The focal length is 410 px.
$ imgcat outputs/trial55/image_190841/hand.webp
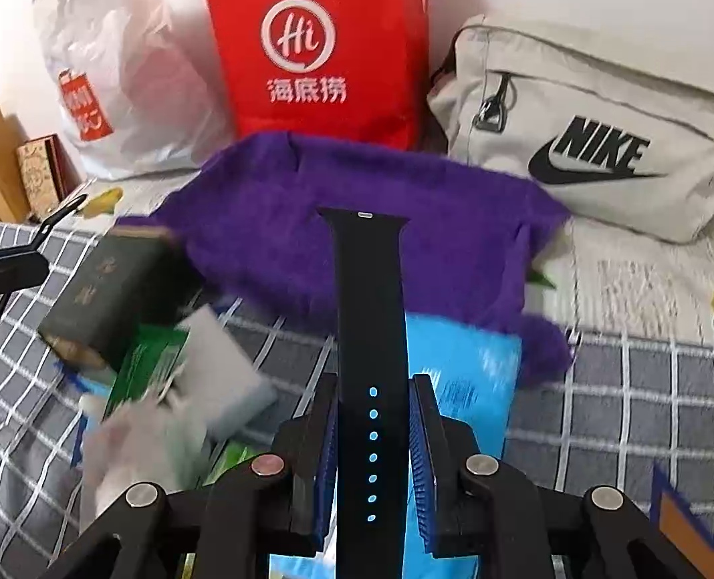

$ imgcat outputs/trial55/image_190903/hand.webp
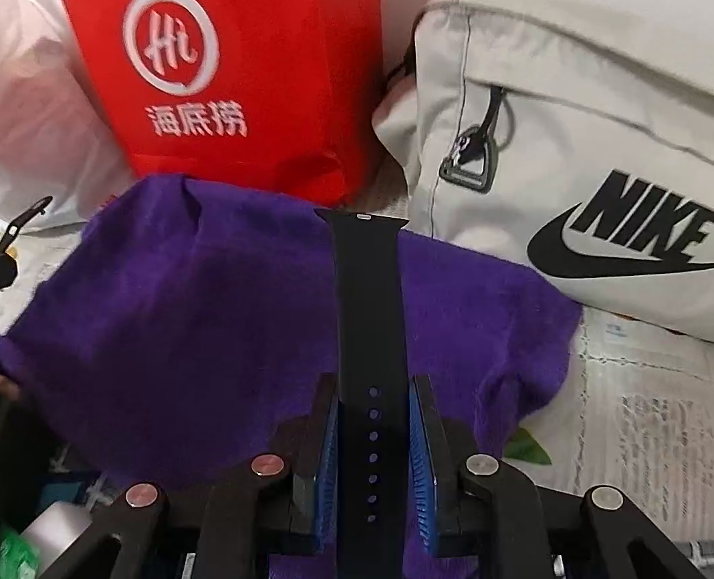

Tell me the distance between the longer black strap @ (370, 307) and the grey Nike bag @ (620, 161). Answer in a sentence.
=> Measured in 3D, the distance from the longer black strap @ (370, 307) to the grey Nike bag @ (620, 161) is 16.9 centimetres.
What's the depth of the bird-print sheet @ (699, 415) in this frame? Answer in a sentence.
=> Seen from the camera, the bird-print sheet @ (699, 415) lies at a depth of 19.0 centimetres.
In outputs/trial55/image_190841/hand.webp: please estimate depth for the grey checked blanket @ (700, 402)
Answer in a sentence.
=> Measured from the camera, the grey checked blanket @ (700, 402) is 21.0 centimetres away.
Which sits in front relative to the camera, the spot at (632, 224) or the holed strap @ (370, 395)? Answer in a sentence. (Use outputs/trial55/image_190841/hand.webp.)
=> Of the spot at (632, 224) and the holed strap @ (370, 395), nearest the camera position is the holed strap @ (370, 395).
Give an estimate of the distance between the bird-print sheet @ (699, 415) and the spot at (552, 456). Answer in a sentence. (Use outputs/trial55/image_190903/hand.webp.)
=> Taking depth into account, the bird-print sheet @ (699, 415) and the spot at (552, 456) are 11.6 centimetres apart.
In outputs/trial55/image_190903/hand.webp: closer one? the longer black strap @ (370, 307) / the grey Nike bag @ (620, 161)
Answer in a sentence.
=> Between the longer black strap @ (370, 307) and the grey Nike bag @ (620, 161), the one more in the foreground is the longer black strap.
